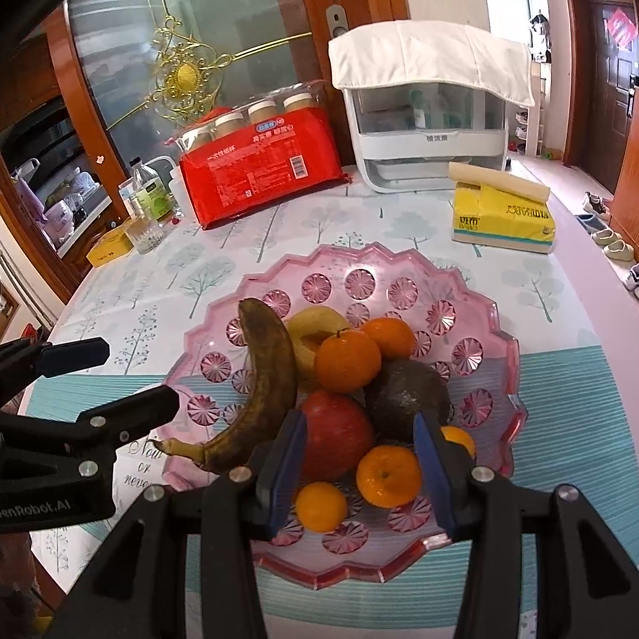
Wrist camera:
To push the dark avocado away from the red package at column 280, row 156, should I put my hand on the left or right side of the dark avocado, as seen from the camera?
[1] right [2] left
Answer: 2
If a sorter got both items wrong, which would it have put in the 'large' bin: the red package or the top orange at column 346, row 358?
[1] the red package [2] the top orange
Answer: 2
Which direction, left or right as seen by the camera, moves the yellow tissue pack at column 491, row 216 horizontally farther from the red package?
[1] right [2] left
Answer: 1
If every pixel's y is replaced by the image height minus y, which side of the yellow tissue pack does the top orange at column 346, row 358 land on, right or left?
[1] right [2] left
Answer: 2
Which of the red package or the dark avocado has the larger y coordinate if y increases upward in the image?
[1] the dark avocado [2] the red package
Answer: 2
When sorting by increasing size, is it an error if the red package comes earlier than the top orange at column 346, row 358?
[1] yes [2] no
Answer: 1
